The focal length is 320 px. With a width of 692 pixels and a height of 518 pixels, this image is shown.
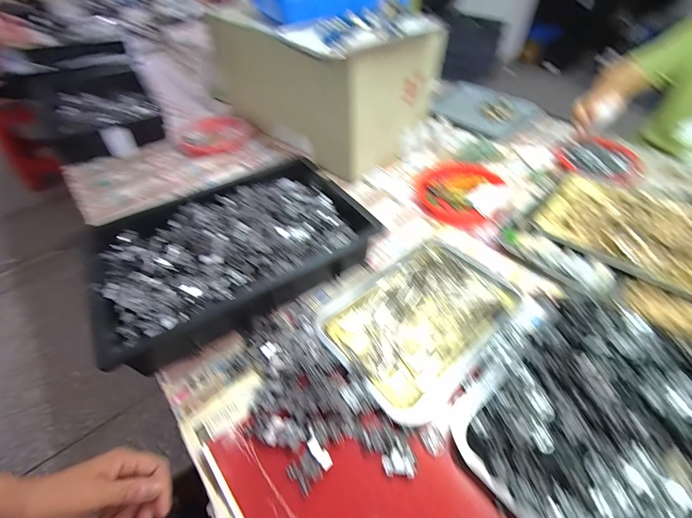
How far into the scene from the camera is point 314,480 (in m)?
0.37

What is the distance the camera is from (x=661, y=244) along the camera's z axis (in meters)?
0.53

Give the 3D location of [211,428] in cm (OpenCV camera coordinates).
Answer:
(-17.8, 22.5, 42.2)

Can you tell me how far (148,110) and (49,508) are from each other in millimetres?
1206

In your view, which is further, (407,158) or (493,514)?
(407,158)

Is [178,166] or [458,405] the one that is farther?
[178,166]

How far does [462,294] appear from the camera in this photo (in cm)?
54.7

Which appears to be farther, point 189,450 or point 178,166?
point 178,166

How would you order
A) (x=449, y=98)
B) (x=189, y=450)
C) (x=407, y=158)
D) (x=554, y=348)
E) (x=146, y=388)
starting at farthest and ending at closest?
(x=146, y=388) → (x=449, y=98) → (x=407, y=158) → (x=554, y=348) → (x=189, y=450)

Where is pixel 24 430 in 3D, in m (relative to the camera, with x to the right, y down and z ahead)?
(-1.134, 0.604, 1.122)

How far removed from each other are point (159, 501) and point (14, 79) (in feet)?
5.59

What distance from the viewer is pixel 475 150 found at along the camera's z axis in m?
0.85

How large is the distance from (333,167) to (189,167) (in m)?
0.50

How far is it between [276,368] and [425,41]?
0.70 meters

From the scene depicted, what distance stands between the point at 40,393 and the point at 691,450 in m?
1.76

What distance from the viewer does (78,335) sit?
1.31 metres

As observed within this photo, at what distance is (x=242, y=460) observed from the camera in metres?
0.39

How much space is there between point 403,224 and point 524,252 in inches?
9.50

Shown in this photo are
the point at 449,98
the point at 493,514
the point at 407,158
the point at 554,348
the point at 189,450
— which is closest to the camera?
the point at 493,514

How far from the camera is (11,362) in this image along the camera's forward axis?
1.27 metres

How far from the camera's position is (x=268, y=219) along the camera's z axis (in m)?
0.61

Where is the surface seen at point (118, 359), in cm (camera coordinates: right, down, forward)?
(-28.7, 12.7, 40.2)

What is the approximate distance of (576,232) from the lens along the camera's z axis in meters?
0.61
